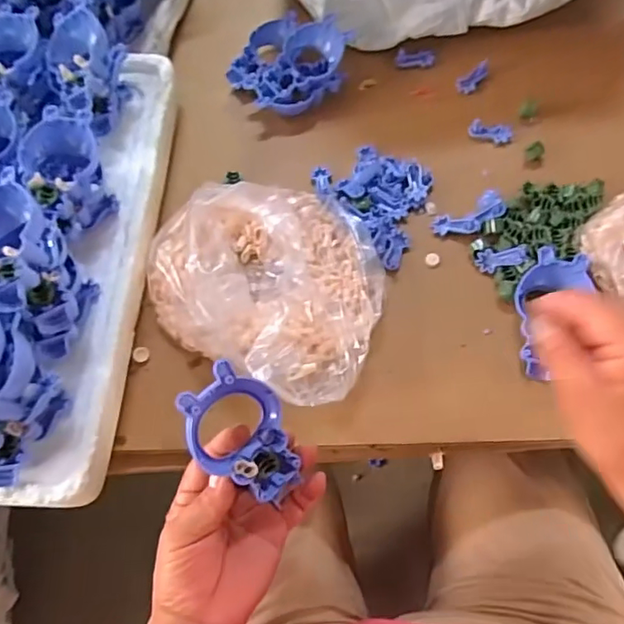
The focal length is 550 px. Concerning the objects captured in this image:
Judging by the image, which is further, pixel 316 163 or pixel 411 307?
pixel 316 163

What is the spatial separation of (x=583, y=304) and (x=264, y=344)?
21.9 centimetres

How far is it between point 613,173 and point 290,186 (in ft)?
0.98

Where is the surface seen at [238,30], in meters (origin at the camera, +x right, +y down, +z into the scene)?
(-0.082, -0.315, 0.645)

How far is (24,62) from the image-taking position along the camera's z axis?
1.702ft

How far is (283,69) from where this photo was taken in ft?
1.87

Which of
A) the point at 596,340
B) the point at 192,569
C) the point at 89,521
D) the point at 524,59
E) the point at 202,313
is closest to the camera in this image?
the point at 596,340

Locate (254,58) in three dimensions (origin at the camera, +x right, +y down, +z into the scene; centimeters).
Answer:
(-6.0, -26.5, 60.0)

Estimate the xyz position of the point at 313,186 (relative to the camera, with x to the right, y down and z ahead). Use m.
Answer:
(0.002, -0.119, 0.534)

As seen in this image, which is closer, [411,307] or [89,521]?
[411,307]

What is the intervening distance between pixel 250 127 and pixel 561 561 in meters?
0.48

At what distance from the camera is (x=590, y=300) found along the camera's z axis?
11.64 inches

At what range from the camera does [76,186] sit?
0.46m

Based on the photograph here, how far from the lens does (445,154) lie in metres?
0.55

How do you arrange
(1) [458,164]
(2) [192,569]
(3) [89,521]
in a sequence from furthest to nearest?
1. (3) [89,521]
2. (1) [458,164]
3. (2) [192,569]

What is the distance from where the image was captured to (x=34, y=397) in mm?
385

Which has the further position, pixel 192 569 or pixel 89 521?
pixel 89 521

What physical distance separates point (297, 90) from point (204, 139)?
103mm

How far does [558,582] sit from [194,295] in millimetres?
344

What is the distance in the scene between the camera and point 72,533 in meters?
0.80

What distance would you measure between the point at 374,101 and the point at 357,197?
134 millimetres

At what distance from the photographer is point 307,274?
455 mm

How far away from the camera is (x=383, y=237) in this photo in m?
0.50
